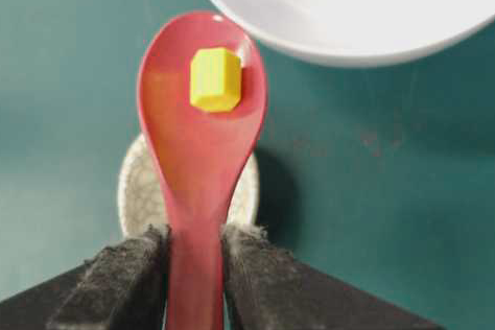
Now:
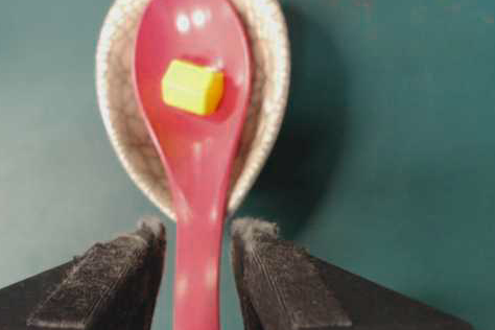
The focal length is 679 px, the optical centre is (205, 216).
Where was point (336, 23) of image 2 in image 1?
[297, 166]
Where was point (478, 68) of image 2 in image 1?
[396, 212]
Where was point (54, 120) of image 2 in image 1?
[79, 216]
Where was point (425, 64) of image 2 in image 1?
[358, 205]
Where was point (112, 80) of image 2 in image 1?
[127, 197]
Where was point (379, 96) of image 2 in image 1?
[323, 225]
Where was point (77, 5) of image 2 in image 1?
[104, 128]
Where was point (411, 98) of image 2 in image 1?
[346, 229]
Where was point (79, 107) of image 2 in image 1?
[99, 207]
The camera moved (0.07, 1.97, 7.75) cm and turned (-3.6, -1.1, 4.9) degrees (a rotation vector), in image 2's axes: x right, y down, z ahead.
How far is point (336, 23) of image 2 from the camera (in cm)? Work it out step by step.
Match in image 1: (297, 166)
Lens distortion: small
With the camera's turn undone = (297, 166) rotated by (3.6, 1.1, -4.9) degrees = (304, 114)
Shift in y = 114 − 23 = 91 px
Pixels from centre = 114 − 216 = -102 px
Depth = (focal length × move down − pixels from centre × move ahead) / shift = (679 × 1.97 − (-102) × 7.75) / 91 = (1337.63 − (-790.5)) / 91 = 2128.13 / 91 = 23.4 cm
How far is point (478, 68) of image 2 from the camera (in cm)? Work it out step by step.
Match in image 1: (396, 212)
Lens distortion: small
With the camera's turn undone = (396, 212) rotated by (3.6, 1.1, -4.9) degrees = (408, 152)
Shift in y = 152 − 68 = 84 px
Pixels from centre = 152 − 216 = -64 px
Depth = (focal length × move down − pixels from centre × move ahead) / shift = (679 × 1.97 − (-64) × 7.75) / 84 = (1337.63 − (-496)) / 84 = 1833.63 / 84 = 21.8 cm
